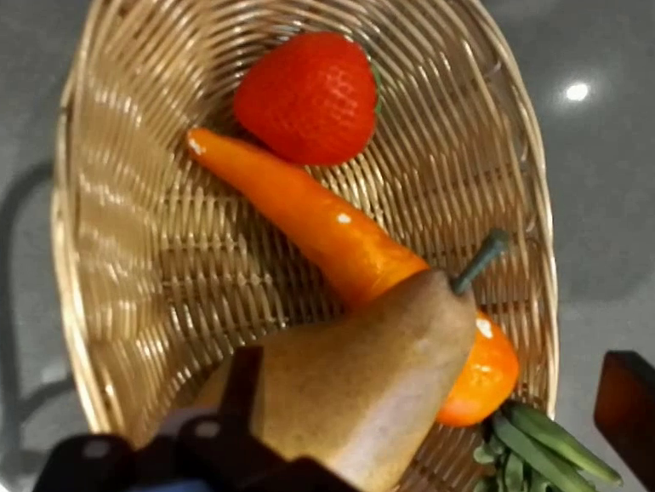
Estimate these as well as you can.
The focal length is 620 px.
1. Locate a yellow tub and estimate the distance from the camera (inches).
No yellow tub in view.
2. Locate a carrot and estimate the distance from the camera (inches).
(302, 200), 8 inches
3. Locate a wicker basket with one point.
(115, 214)
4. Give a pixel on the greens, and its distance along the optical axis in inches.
(540, 463), 8 inches
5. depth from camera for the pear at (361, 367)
6 inches.
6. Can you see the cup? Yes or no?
No.
